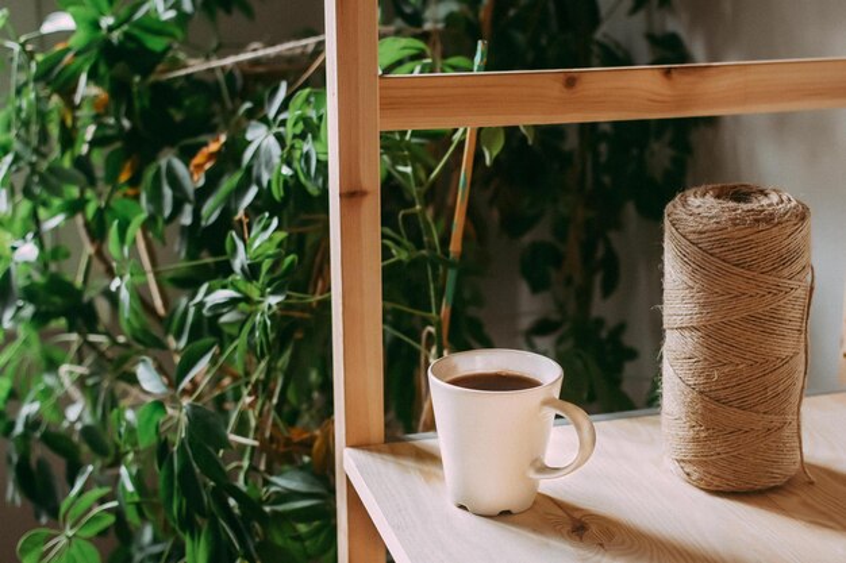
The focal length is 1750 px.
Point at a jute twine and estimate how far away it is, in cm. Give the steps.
Position in the image: (734, 335)
Edges: (731, 489), (737, 184)
Size in pixels = √((737 - 731)² + (489 - 184)²) = 305 px
Real size ≈ 19.6 cm
Distance = focal length · real size / size in pixels = 1750 · 19.6 / 305 = 112.5 cm
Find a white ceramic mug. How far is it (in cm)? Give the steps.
Position in the image: (500, 430)
Edges: (495, 350), (506, 509)
Size in pixels = √((506 - 495)² + (509 - 350)²) = 159 px
Real size ≈ 10.1 cm
Distance = focal length · real size / size in pixels = 1750 · 10.1 / 159 = 111.2 cm
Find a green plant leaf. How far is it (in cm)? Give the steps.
Position in the image: (188, 488)
Edges: (183, 440), (192, 527)
Size in pixels = √((192 - 183)² + (527 - 440)²) = 87 px
Real size ≈ 7.3 cm
Distance = focal length · real size / size in pixels = 1750 · 7.3 / 87 = 146.8 cm
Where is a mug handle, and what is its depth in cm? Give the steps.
Position in the image: (580, 432)
Edges: (553, 478), (579, 408)
Size in pixels = √((579 - 553)² + (478 - 408)²) = 75 px
Real size ≈ 4.7 cm
Distance = focal length · real size / size in pixels = 1750 · 4.7 / 75 = 109.7 cm
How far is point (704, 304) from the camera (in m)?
1.11
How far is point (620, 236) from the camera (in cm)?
203.2
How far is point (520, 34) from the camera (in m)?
1.90
